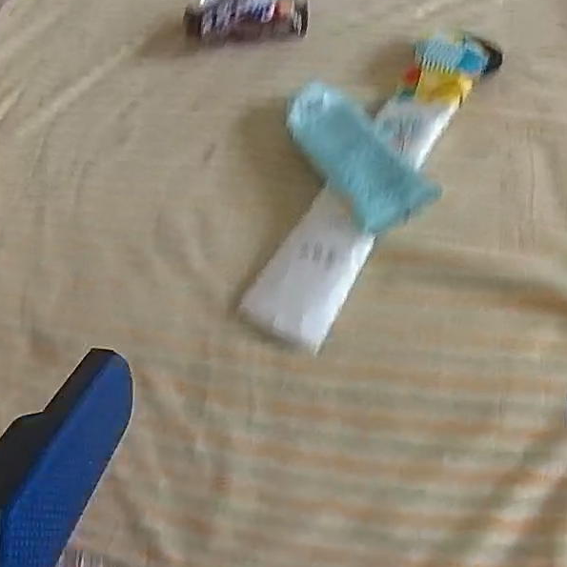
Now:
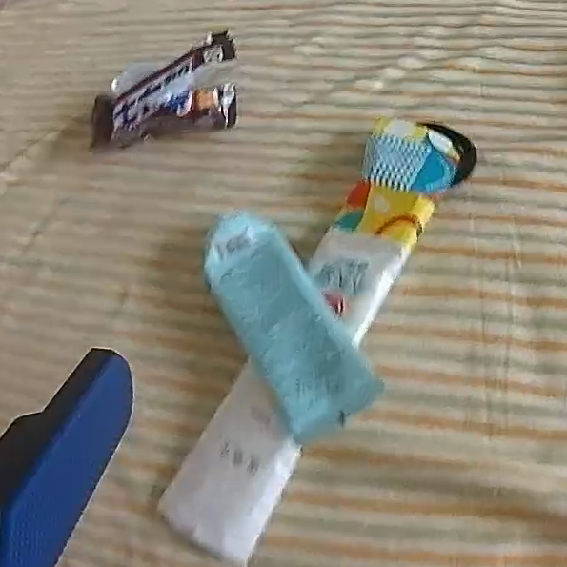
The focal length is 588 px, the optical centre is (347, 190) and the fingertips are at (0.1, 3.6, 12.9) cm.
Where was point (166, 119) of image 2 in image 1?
[248, 25]
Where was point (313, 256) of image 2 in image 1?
[376, 116]
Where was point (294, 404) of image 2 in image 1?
[367, 208]
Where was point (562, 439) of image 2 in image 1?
out of view
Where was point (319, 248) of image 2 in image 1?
[381, 111]
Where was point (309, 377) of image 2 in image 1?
[379, 189]
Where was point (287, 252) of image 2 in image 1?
[356, 109]
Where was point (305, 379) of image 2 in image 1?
[376, 190]
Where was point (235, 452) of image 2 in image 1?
[314, 251]
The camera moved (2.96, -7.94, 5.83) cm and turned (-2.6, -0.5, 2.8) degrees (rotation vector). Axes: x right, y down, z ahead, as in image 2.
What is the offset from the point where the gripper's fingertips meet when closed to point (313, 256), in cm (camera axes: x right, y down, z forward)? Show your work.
Match in image 1: (376, 116)
Lens distortion: small
With the camera's turn undone = (376, 116) rotated by (2.6, 0.5, -2.8) degrees = (377, 87)
Shift in y = 87 − 256 = -169 px
Pixels from centre = 87 − 190 = -103 px
Depth = (focal length × move down − pixels from centre × move ahead) / shift = (588 × (-7.94) − (-103) × 5.83) / (-169) = (-4668.72 − (-600.49)) / (-169) = -4068.23 / (-169) = 24.1 cm
Right of the camera = (x − centre x) × depth / focal length = (313 − 347) × 24.1 / 588 = -1.4 cm
Down from the camera = (y − centre y) × depth / focal length = (256 − 190) × 24.1 / 588 = 2.7 cm
From the fingertips = (right, down, depth) − fingertips = (-1.4, 2.7, 24.1) − (0.1, 3.6, 12.9) = (-1.5, -0.9, 11.2) cm
Would closing now pinch that exact spot? no
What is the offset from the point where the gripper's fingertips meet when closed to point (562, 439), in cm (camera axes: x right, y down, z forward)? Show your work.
Match in image 1: out of view, so can't triangulate
Estimated depth ≈ 19.1 cm
Right of the camera ≈ 7.9 cm
Down from the camera ≈ 9.1 cm
From the fingertips = (right, down, depth) − fingertips = (7.9, 9.1, 19.1) − (0.1, 3.6, 12.9) = (7.8, 5.5, 6.2) cm
Would closing now pinch that exact spot? no
